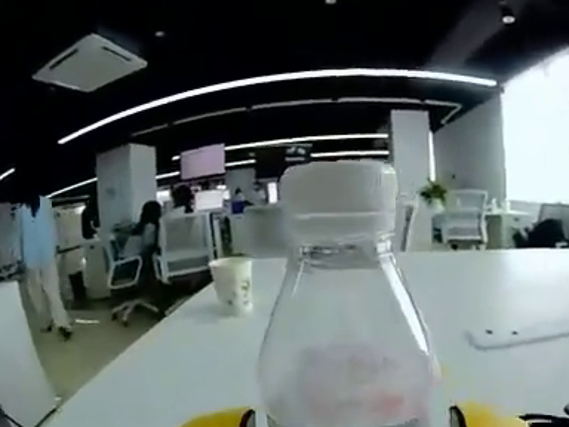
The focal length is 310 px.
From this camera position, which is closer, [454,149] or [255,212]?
[255,212]

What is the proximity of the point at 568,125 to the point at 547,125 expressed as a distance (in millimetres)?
396

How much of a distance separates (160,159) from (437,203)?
4969 millimetres

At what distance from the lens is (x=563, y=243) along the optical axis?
5.686 ft

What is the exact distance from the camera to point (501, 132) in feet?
12.160

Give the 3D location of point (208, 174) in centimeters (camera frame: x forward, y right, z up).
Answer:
(331.3, -82.4, 44.0)

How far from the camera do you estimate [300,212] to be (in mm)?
82

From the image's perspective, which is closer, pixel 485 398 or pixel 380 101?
pixel 485 398

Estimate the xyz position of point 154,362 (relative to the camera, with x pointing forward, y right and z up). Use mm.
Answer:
(328, -166, -168)

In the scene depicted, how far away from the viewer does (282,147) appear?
3269 millimetres

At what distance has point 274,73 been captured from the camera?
4092mm

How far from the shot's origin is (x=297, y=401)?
0.240 ft

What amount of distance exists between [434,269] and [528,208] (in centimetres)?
337.6

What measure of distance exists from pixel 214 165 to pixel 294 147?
0.860 m

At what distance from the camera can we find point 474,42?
290.2 cm

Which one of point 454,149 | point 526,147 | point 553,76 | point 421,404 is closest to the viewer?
point 421,404

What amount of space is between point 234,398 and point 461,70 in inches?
191.41

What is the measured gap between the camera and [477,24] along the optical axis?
252.9 cm

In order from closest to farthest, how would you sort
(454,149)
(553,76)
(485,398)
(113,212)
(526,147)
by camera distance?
(485,398)
(553,76)
(526,147)
(113,212)
(454,149)

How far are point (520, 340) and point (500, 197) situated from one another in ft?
14.660

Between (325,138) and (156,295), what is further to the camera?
(325,138)

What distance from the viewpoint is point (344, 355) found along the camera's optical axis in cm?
7.2

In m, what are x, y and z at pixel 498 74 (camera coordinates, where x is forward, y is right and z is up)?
(3.493, 2.902, 2.229)
